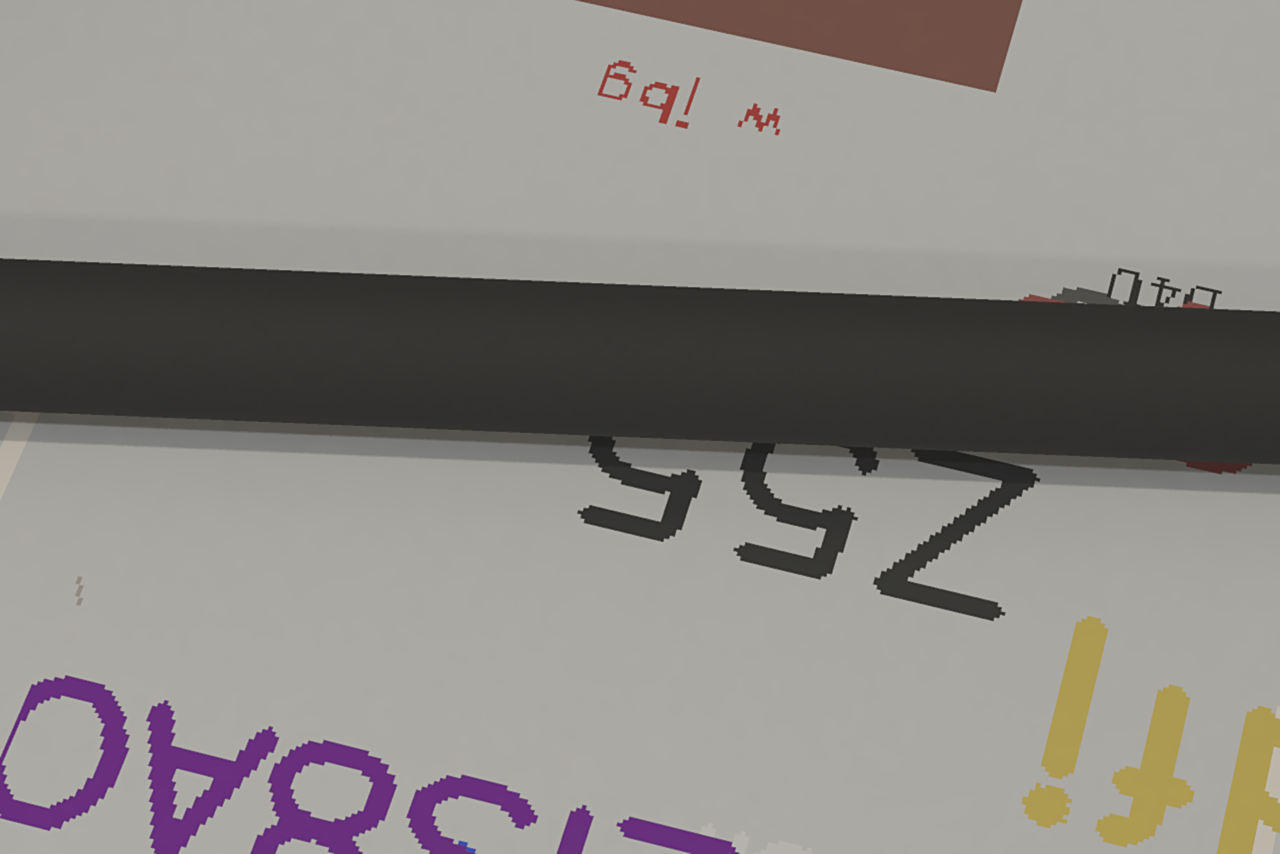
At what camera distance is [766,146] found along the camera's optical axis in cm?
65.4

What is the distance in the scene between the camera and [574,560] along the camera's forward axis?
0.60 m

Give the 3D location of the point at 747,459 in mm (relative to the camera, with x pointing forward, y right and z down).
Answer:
(616, 17, 5)

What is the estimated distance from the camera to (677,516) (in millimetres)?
610

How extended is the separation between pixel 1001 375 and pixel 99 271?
14.5 cm

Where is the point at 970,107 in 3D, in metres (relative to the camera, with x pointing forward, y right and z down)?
(0.660, 0.058, -0.056)

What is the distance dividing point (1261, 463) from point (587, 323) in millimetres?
111

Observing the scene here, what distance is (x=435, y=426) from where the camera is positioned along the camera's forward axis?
608 millimetres

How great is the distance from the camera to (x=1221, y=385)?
0.60 m

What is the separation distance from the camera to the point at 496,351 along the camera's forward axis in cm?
59.9

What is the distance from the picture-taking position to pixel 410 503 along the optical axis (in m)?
0.61

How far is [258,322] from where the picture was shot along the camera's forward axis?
60.0 cm

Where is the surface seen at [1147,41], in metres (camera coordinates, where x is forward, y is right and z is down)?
(0.670, 0.090, -0.068)

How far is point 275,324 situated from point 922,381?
0.10 meters

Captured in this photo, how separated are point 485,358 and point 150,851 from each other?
3.68 inches

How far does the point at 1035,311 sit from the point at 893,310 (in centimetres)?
2.3

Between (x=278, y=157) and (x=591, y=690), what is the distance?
119 millimetres

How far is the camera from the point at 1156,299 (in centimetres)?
63.7
